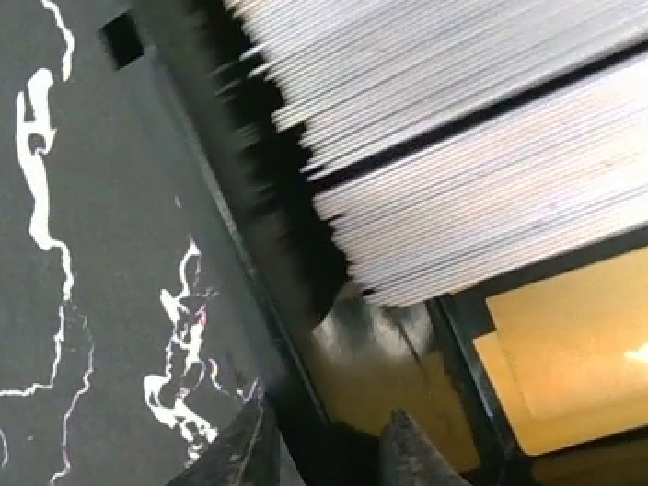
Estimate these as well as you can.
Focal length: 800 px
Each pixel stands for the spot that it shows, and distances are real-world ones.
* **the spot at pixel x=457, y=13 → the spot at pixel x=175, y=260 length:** 4.9in
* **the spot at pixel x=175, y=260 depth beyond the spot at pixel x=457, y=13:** 3.9in
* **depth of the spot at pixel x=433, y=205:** 5.5in
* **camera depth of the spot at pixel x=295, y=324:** 5.3in
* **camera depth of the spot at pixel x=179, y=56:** 5.3in
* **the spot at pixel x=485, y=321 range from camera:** 7.1in
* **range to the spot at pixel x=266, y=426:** 5.2in
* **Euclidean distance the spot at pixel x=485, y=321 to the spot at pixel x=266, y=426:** 2.7in
